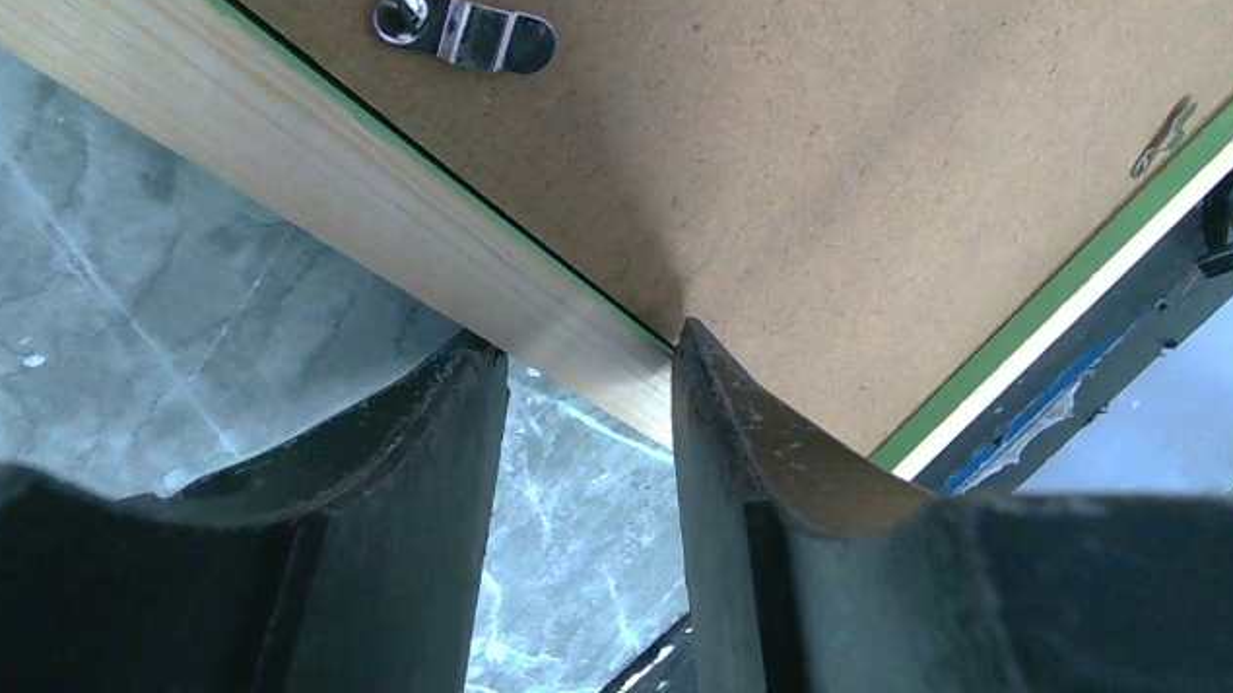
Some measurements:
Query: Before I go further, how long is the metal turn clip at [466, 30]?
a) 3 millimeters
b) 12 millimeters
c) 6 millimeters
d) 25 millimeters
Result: d
